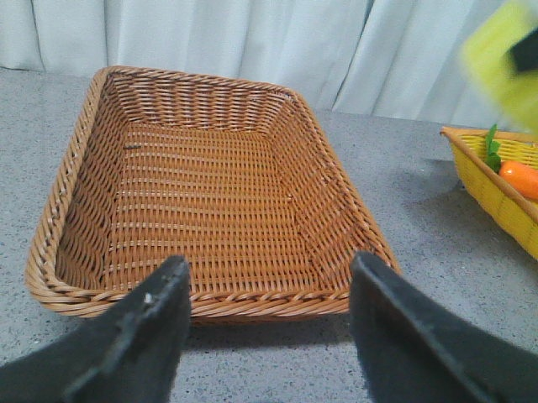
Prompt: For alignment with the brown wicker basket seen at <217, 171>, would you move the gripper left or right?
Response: From what I can see, left.

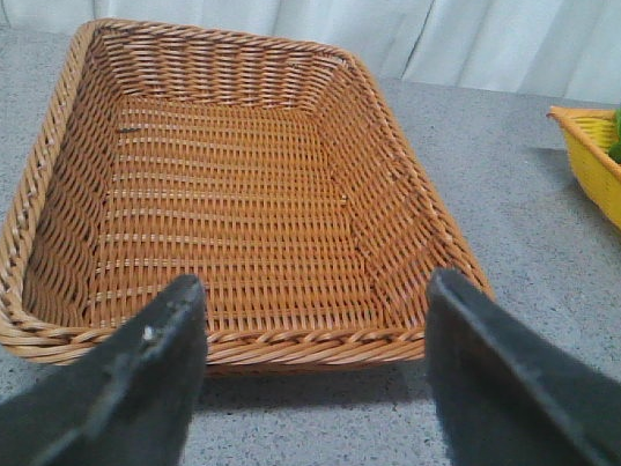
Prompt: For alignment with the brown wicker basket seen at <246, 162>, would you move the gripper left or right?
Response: From what I can see, left.

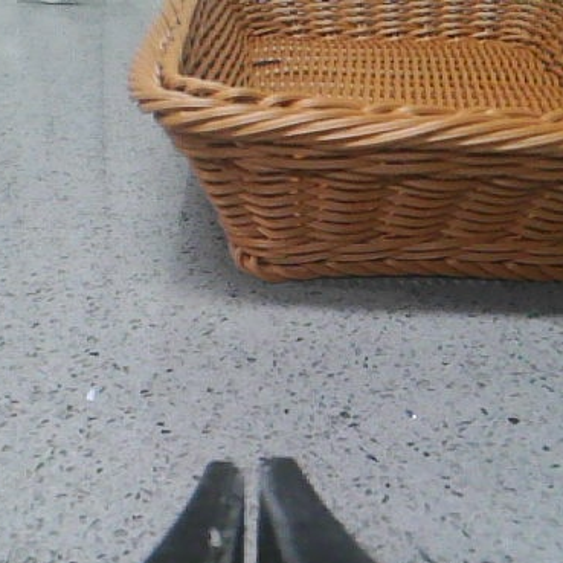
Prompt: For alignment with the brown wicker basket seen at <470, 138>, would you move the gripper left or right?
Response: From what I can see, right.

